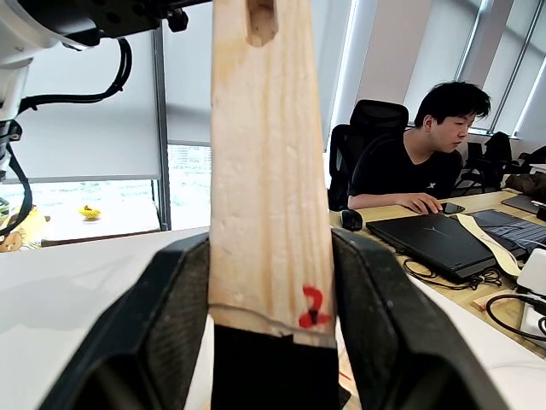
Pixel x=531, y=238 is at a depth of 79.6cm.
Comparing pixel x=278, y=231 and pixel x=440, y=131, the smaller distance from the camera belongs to pixel x=278, y=231.
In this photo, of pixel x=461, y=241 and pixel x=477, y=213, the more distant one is pixel x=477, y=213.
